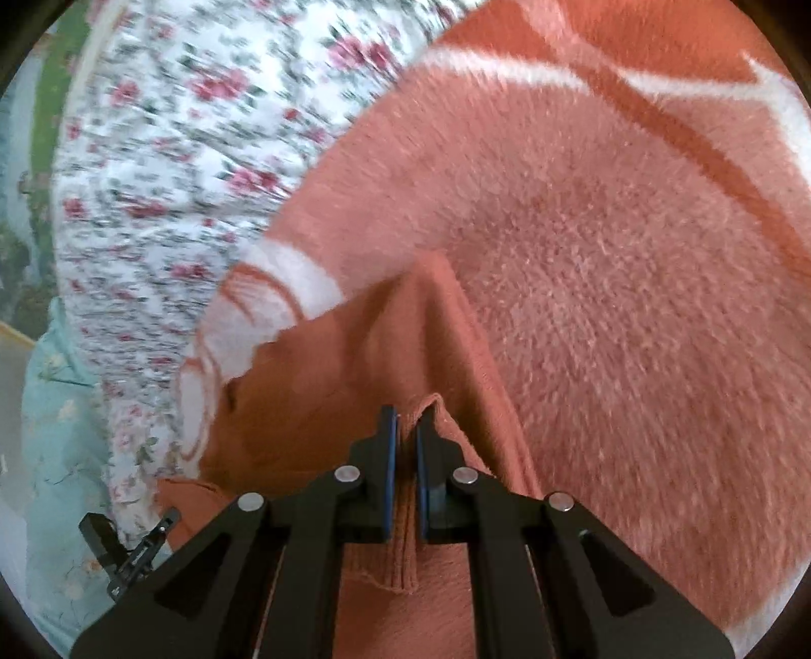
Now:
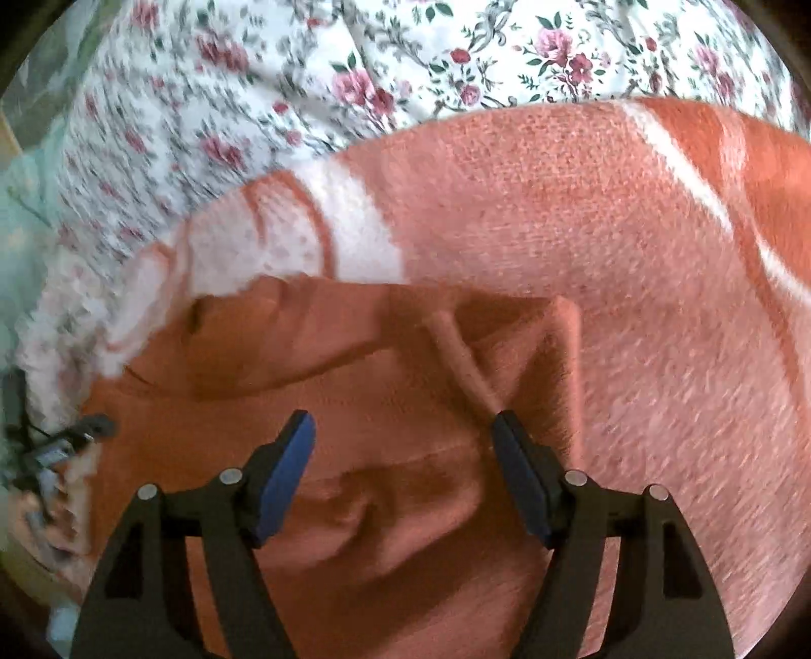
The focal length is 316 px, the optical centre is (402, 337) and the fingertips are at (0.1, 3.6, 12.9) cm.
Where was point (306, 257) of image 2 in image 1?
[284, 317]
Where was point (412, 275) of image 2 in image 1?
[349, 293]
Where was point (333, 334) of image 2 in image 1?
[311, 364]
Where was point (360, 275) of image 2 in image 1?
[321, 310]
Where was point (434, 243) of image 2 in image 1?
[352, 260]
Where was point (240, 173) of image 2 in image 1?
[211, 280]
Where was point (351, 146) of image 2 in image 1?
[270, 221]
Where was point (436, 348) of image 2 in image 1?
[373, 338]
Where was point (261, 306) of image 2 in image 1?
[266, 368]
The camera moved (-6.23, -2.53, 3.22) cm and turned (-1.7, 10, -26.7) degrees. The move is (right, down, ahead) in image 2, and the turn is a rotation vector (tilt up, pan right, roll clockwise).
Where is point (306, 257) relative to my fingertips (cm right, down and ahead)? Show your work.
In image 1: (284, 317)
Lens distortion: small
With the camera's turn undone = (284, 317) rotated by (1.7, -10, 26.7) degrees = (244, 237)
Shift in x = 244 − 306 = -62 px
Pixels from centre = 244 − 402 = -158 px
Depth = (focal length × move right − pixels from centre × move ahead) / shift = (316 × (-6.23) − (-158) × 3.22) / (-62) = (-1968.68 − (-508.76)) / (-62) = -1459.92 / (-62) = 23.5 cm
Right of the camera ≈ -7.5 cm
Down from the camera ≈ -6.2 cm
From the fingertips = (right, down, depth) − fingertips = (-7.5, -6.2, 23.5) − (0.1, 3.6, 12.9) = (-7.6, -9.8, 10.6) cm
Between the fingers? no
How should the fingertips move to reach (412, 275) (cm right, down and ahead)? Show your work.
In image 1: (349, 293)
Lens distortion: small
With the camera's turn undone = (349, 293) rotated by (1.7, -10, 26.7) degrees = (321, 249)
Shift in x = 321 − 412 = -91 px
Pixels from centre = 321 − 402 = -81 px
Depth = (focal length × move right − pixels from centre × move ahead) / shift = (316 × (-6.23) − (-81) × 3.22) / (-91) = (-1968.68 − (-260.82)) / (-91) = -1707.86 / (-91) = 18.8 cm
Right of the camera = (x − centre x) × depth / focal length = (412 − 402) × 18.8 / 316 = 0.6 cm
Down from the camera = (y − centre y) × depth / focal length = (275 − 337) × 18.8 / 316 = -3.7 cm
From the fingertips = (right, down, depth) − fingertips = (0.6, -3.7, 18.8) − (0.1, 3.6, 12.9) = (0.5, -7.3, 5.9) cm
Between the fingers? no
